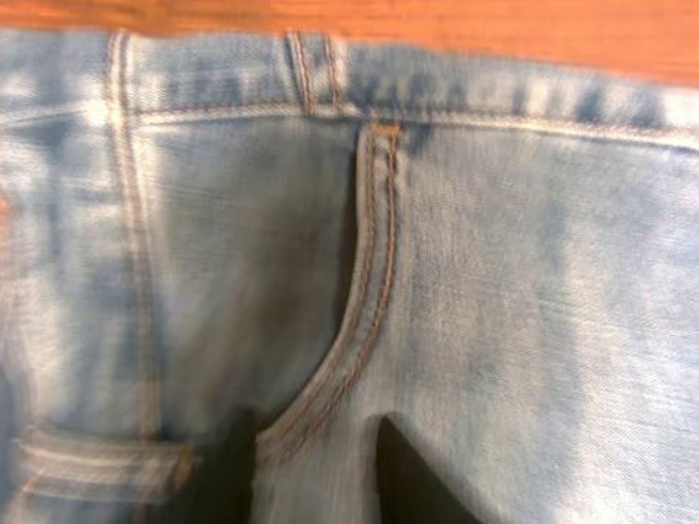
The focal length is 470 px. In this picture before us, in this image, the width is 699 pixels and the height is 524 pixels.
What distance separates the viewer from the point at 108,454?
0.128 metres

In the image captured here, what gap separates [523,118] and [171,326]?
0.111m

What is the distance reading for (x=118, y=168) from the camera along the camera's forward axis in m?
0.133

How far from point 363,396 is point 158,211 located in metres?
0.078

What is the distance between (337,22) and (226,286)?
0.082m

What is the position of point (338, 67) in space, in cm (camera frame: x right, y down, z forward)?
(-0.3, -5.3, 12.8)

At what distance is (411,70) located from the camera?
12.8 centimetres

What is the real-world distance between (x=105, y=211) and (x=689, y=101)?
0.163 meters

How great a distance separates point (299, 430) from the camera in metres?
0.126

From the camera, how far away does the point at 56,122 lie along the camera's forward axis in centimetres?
13.5

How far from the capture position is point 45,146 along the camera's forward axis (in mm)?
136

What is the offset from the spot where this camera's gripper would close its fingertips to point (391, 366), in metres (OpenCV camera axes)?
(0.018, -0.007, 0.031)

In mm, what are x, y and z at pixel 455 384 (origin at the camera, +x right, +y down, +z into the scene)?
(27, 32, 125)

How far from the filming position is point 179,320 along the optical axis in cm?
13.1

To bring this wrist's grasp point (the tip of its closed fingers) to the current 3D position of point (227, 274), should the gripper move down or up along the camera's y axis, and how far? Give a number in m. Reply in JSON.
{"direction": "up", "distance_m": 0.031}

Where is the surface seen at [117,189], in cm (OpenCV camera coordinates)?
(-6.8, -2.1, 13.3)

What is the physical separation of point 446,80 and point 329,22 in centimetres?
3.9

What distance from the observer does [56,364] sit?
0.428ft

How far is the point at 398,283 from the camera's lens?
12.7cm

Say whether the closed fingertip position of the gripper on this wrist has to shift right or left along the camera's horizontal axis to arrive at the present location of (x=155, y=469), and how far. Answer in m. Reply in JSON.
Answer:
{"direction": "left", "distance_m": 0.047}

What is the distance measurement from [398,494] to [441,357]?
55mm

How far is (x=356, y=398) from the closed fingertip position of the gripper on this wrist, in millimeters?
32
